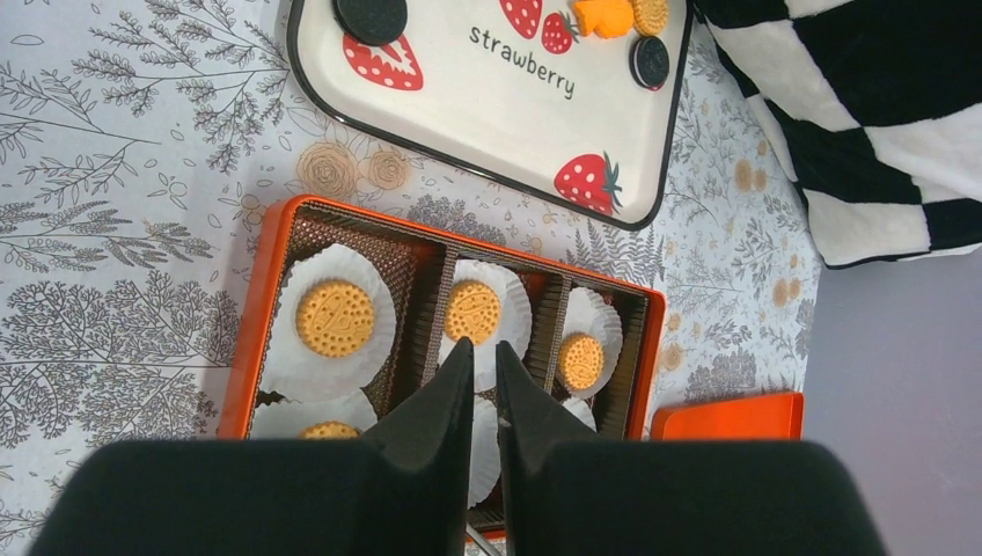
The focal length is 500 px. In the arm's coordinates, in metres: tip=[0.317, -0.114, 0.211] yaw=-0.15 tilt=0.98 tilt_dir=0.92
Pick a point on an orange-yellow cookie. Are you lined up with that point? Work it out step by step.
Orange-yellow cookie: at (336, 313)
Spot straight below the gripper: (310, 299)
Offset right in the picture ≈ 0.016 m
Offset up in the picture ≈ -0.010 m
Picture right, in the arm's axes = (cos(yaw), sin(yaw)) = (cos(-0.15), sin(-0.15)) = (0.989, -0.149)
Picture up, in the arm's axes = (-sin(yaw), cos(yaw)) = (0.149, 0.989)
Move = offset right × picture right + offset up × picture up = 0.016 × (0.989, -0.149) + (-0.010) × (0.149, 0.989) = (0.014, -0.012) m
New position = tip + move = (0.317, -0.114) + (0.014, -0.012) = (0.331, -0.126) m
Length of the move = √(0.014² + (-0.012)²) = 0.018 m
Lined up (within 0.02 m)? 0.018 < 0.02, so yes
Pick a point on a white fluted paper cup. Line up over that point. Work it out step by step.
White fluted paper cup: at (312, 377)
Spot straight below the gripper: (310, 299)
Offset right in the picture ≈ 0.001 m
Offset up in the picture ≈ -0.049 m
Picture right, in the arm's axes = (cos(yaw), sin(yaw)) = (cos(-0.15), sin(-0.15)) = (0.989, -0.149)
Picture up, in the arm's axes = (-sin(yaw), cos(yaw)) = (0.149, 0.989)
Move = offset right × picture right + offset up × picture up = 0.001 × (0.989, -0.149) + (-0.049) × (0.149, 0.989) = (-0.006, -0.049) m
New position = tip + move = (0.317, -0.114) + (-0.006, -0.049) = (0.311, -0.163) m
Length of the move = √((-0.006)² + (-0.049)²) = 0.049 m
Lined up before moving (within 0.02 m)? 0.049 ≥ 0.02, so no
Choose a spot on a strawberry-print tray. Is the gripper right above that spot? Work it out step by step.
Strawberry-print tray: at (506, 95)
Spot straight below the gripper: (310, 299)
Offset right in the picture ≈ 0.154 m
Offset up in the picture ≈ 0.152 m
Picture right, in the arm's axes = (cos(yaw), sin(yaw)) = (cos(-0.15), sin(-0.15)) = (0.989, -0.149)
Picture up, in the arm's axes = (-sin(yaw), cos(yaw)) = (0.149, 0.989)
Move = offset right × picture right + offset up × picture up = 0.154 × (0.989, -0.149) + 0.152 × (0.149, 0.989) = (0.175, 0.127) m
New position = tip + move = (0.317, -0.114) + (0.175, 0.127) = (0.492, 0.013) m
Length of the move = √(0.175² + 0.127²) = 0.216 m
Lined up (within 0.02 m)? 0.216 ≥ 0.02, so no
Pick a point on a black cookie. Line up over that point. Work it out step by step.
Black cookie: at (649, 52)
Spot straight below the gripper: (310, 299)
Offset right in the picture ≈ 0.309 m
Offset up in the picture ≈ 0.217 m
Picture right, in the arm's axes = (cos(yaw), sin(yaw)) = (cos(-0.15), sin(-0.15)) = (0.989, -0.149)
Picture up, in the arm's axes = (-sin(yaw), cos(yaw)) = (0.149, 0.989)
Move = offset right × picture right + offset up × picture up = 0.309 × (0.989, -0.149) + 0.217 × (0.149, 0.989) = (0.338, 0.169) m
New position = tip + move = (0.317, -0.114) + (0.338, 0.169) = (0.655, 0.055) m
Length of the move = √(0.338² + 0.169²) = 0.378 m
Lined up before moving (within 0.02 m)? 0.378 ≥ 0.02, so no
